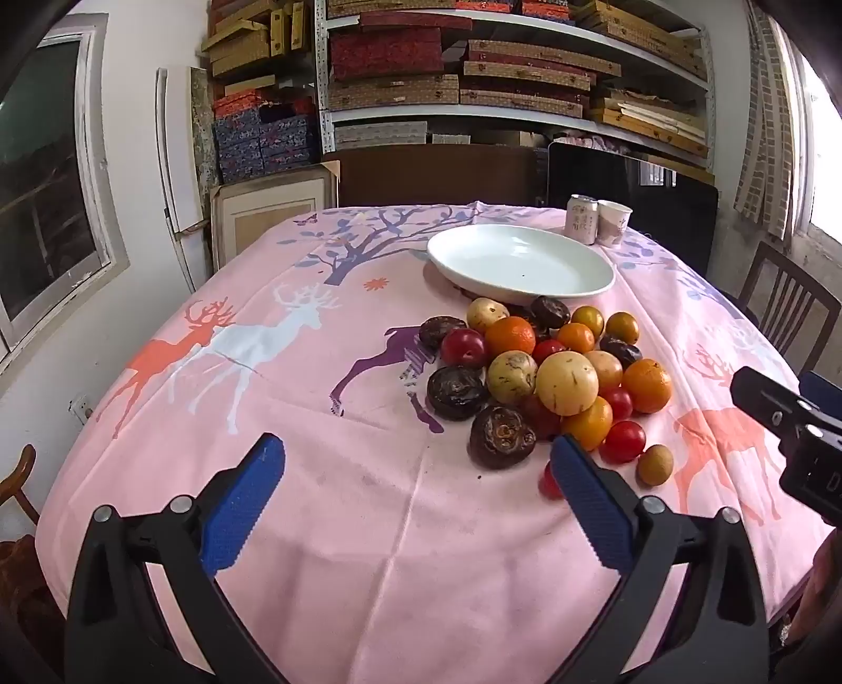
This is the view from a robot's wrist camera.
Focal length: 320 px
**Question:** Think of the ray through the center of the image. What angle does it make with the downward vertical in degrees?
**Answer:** 54

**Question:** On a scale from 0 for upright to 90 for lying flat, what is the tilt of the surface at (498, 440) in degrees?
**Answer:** 71

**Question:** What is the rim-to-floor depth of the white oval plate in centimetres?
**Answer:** 2.9

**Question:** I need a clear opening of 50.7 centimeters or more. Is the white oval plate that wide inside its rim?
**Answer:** no

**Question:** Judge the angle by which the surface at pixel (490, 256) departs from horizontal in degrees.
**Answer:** 3

